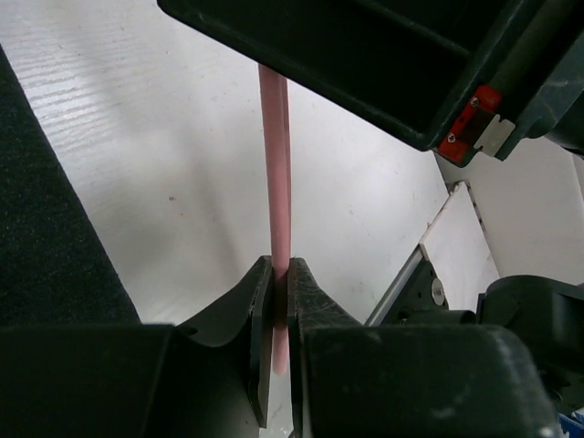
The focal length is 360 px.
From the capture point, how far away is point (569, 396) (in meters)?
0.227

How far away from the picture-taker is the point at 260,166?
25.0 centimetres

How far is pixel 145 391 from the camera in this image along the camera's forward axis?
0.032m

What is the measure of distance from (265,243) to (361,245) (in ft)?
0.367

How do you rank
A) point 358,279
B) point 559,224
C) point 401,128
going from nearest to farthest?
point 401,128 < point 358,279 < point 559,224

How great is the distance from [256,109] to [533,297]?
0.234 meters

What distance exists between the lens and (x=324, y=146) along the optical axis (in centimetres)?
30.6

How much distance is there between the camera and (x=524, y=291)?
25.0 cm

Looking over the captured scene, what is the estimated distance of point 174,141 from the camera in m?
0.205

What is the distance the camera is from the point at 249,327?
0.078 m

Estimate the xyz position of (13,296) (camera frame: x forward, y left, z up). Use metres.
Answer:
(0.115, 0.091, -0.023)

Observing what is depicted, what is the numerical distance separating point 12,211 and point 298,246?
0.177 meters

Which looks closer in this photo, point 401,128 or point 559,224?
point 401,128

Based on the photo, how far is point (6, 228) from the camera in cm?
11.5

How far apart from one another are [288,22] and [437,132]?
4.7cm

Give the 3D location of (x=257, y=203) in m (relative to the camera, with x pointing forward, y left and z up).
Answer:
(0.242, 0.025, 0.014)

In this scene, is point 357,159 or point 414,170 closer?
point 357,159

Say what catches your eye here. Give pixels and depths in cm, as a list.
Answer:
- dark housing [365, 55]: 9.0 cm
